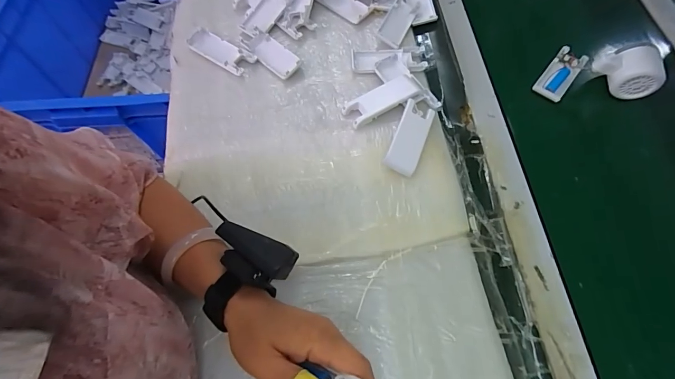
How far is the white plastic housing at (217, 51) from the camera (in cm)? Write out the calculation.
Opposite edges: (196, 30), (254, 62)
Actual size ~ 9.6 cm
Apparent size = sqrt((254 - 196)**2 + (62 - 30)**2) = 66 px
Focal length ~ 350 px
Depth = focal length * actual size / apparent size = 350 * 9.6 / 66 = 50.9 cm
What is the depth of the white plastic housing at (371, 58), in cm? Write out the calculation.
Opposite edges: (352, 64), (427, 62)
Actual size ~ 10.7 cm
Apparent size = sqrt((427 - 352)**2 + (64 - 62)**2) = 75 px
Depth = focal length * actual size / apparent size = 350 * 10.7 / 75 = 49.9 cm
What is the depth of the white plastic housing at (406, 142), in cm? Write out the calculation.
Opposite edges: (428, 109), (402, 174)
Actual size ~ 8.9 cm
Apparent size = sqrt((428 - 402)**2 + (174 - 109)**2) = 70 px
Depth = focal length * actual size / apparent size = 350 * 8.9 / 70 = 44.5 cm
